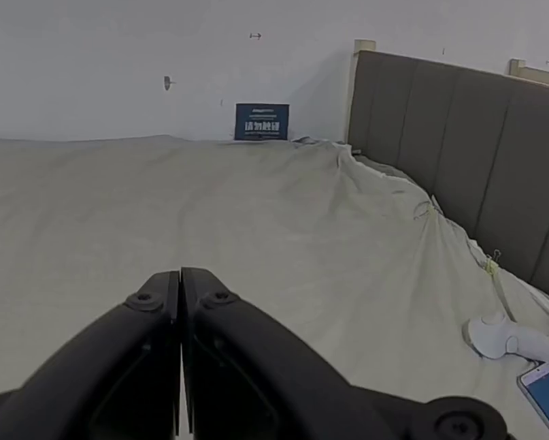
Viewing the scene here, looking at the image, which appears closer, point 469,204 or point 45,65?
point 469,204

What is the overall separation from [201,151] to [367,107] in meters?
0.489

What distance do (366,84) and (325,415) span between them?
111.3 cm

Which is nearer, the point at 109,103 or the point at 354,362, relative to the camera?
the point at 354,362

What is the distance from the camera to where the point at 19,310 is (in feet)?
1.378

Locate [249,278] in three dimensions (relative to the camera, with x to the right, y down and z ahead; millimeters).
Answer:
(-34, 85, 568)

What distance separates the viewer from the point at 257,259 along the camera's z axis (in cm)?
60.9

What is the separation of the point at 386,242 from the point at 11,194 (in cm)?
71.8

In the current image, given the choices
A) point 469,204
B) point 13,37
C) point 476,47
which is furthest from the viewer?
point 476,47

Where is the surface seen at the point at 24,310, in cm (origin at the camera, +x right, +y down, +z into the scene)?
(-30.2, 13.6, 42.2)

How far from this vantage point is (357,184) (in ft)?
2.894

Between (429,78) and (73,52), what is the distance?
98.3 centimetres

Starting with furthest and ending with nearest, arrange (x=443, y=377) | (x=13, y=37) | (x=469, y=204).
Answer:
(x=13, y=37) → (x=469, y=204) → (x=443, y=377)

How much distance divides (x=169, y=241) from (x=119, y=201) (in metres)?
0.172

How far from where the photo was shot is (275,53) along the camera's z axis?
1128 millimetres

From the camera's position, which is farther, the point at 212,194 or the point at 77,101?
the point at 77,101

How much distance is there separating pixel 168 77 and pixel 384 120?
643mm

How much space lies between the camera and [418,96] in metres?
0.823

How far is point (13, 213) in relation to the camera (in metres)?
0.600

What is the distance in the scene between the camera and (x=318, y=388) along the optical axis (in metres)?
0.069

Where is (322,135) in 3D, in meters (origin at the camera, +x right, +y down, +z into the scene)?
(0.166, -0.278, 1.299)

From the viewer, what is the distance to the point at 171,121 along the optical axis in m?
1.139

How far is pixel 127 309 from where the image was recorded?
0.285 ft
